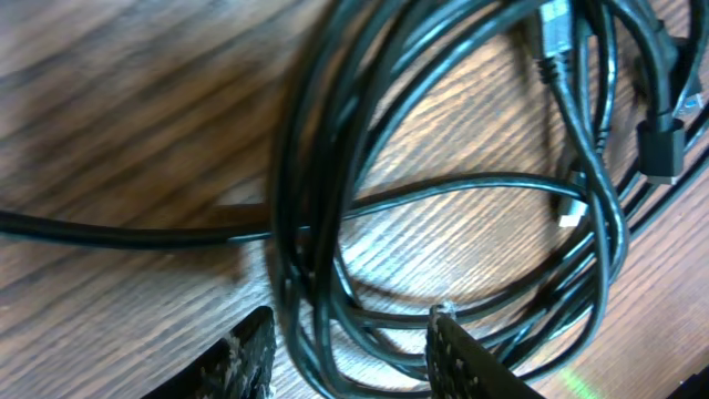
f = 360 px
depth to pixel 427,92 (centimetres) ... 9.8
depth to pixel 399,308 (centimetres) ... 13.2
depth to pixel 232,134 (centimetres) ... 9.0
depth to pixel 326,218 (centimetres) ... 9.7
